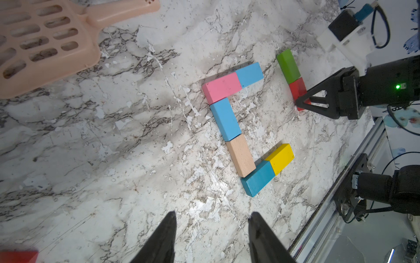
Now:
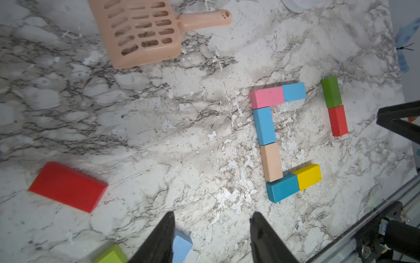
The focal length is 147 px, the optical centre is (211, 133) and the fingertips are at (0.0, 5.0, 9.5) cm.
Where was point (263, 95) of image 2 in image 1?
[217, 86]
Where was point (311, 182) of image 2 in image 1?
[285, 162]
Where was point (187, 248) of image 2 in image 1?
out of view
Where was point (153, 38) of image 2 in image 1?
[46, 46]
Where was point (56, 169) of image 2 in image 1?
out of view
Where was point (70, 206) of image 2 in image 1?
out of view
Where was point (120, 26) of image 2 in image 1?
out of view
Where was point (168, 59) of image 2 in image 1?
[84, 69]
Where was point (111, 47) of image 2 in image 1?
out of view
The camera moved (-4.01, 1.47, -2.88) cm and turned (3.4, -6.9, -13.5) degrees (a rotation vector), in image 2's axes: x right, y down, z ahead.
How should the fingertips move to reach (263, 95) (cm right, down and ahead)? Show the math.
Match in image 1: (217, 86)
Lens distortion: small
Corrected for the turn = (217, 86) rotated by (-3.4, 6.9, 13.5) degrees = (244, 99)
Parallax in x = 244 − 263 = -19 px
Pixels from centre = 244 − 211 = 33 px
Depth = (focal length × move right − pixels from centre × move ahead) / parallax = (147 × (-4.01) − 33 × (-2.88)) / (-19) = (-589.47 − (-95.04)) / (-19) = -494.43 / (-19) = 26.0 cm
Right of the camera ≈ 9.1 cm
Down from the camera ≈ -6.4 cm
From the fingertips = (right, down, depth) − fingertips = (9.1, -6.4, 26.0) − (0.0, 5.0, 9.5) = (9.1, -11.4, 16.5) cm
Between the fingers? no
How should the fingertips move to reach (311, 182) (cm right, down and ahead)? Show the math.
Match in image 1: (285, 162)
Lens distortion: small
Corrected for the turn = (285, 162) rotated by (-3.4, 6.9, 13.5) degrees = (299, 194)
Parallax in x = 299 − 311 = -12 px
Pixels from centre = 299 − 211 = 88 px
Depth = (focal length × move right − pixels from centre × move ahead) / parallax = (147 × (-4.01) − 88 × (-2.88)) / (-12) = (-589.47 − (-253.44)) / (-12) = -336.03 / (-12) = 28.0 cm
Right of the camera ≈ 18.9 cm
Down from the camera ≈ 8.6 cm
From the fingertips = (right, down, depth) − fingertips = (18.9, 8.6, 28.0) − (0.0, 5.0, 9.5) = (18.9, 3.6, 18.5) cm
Between the fingers? no
